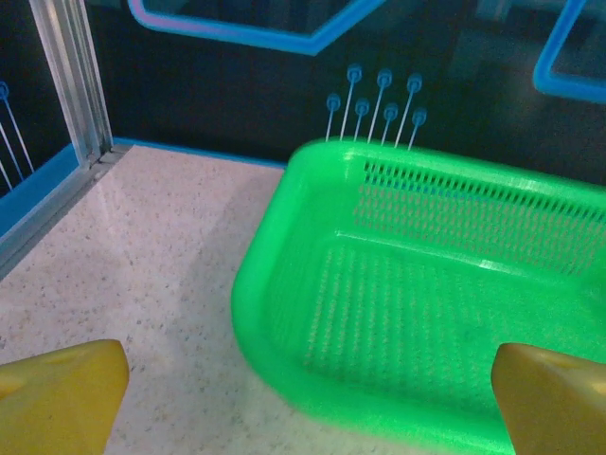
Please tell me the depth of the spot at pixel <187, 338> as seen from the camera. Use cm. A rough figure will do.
28
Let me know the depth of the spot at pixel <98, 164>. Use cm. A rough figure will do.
48
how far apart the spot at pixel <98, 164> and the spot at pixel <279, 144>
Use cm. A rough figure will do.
24
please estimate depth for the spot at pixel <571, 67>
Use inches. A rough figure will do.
16
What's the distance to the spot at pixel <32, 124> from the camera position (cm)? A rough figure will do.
41
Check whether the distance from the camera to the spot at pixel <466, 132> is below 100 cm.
yes
